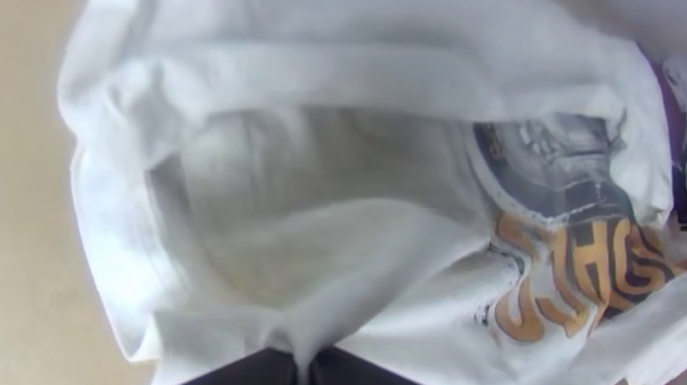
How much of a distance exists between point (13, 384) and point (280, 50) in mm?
176

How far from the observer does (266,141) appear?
0.180 meters

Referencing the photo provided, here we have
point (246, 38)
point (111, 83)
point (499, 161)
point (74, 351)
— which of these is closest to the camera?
point (74, 351)

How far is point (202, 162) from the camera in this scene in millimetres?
163

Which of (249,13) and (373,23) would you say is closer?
(249,13)

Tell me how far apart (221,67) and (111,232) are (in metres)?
0.081

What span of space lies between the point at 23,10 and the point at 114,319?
5.12 inches

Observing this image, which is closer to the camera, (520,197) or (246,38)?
(246,38)

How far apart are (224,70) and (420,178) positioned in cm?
11.4

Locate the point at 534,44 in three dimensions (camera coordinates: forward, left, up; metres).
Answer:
(0.308, -0.153, 0.120)

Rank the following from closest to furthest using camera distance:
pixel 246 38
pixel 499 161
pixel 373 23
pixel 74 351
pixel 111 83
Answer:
pixel 74 351
pixel 111 83
pixel 246 38
pixel 373 23
pixel 499 161

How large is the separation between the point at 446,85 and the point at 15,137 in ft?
0.694

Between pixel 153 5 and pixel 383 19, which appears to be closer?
pixel 153 5

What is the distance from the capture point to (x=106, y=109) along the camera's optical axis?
5.60 inches

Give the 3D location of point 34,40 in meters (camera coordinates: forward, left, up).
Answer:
(0.131, 0.118, 0.064)

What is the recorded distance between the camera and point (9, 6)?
0.408 feet

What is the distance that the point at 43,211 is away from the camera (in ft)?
0.417

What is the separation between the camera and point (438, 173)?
9.35 inches

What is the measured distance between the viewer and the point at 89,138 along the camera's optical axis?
138mm

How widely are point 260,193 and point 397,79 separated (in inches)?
3.87

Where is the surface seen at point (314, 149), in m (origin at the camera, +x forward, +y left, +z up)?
(0.192, 0.013, 0.019)

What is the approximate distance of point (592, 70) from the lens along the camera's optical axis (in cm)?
35.4

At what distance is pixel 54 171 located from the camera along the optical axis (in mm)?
131
